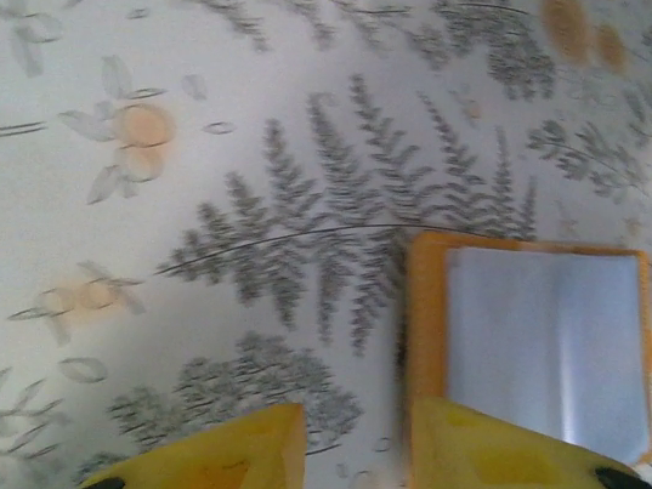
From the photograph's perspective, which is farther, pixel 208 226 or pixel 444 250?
pixel 444 250

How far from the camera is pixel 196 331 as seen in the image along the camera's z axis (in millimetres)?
124

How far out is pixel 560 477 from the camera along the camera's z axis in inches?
2.37

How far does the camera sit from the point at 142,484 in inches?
2.51

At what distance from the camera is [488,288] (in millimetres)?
165

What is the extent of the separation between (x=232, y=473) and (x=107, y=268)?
64mm

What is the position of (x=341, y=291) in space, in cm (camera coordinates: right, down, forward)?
(0.5, 1.5, 14.8)

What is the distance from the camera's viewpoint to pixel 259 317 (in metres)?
0.13

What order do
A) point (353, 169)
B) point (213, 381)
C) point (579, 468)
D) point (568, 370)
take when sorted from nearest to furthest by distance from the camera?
point (579, 468) → point (213, 381) → point (353, 169) → point (568, 370)

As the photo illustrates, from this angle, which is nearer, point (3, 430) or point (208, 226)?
point (3, 430)

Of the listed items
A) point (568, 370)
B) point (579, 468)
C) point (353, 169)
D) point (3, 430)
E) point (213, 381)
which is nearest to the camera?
point (579, 468)

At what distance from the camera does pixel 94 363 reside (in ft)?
0.37

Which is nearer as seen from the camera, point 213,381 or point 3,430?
point 3,430

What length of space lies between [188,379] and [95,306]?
29 millimetres

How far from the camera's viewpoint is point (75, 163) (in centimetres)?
11.4

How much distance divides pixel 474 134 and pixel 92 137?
0.446 ft

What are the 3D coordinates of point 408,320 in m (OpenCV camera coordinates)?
(0.028, 0.026, 0.158)

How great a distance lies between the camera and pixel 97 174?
11.6cm

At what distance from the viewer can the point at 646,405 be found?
21.8 centimetres

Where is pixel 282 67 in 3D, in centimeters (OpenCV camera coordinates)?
(-1.3, -5.4, 14.5)

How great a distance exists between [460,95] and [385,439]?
0.430 ft

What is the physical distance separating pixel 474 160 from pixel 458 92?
2.7 cm
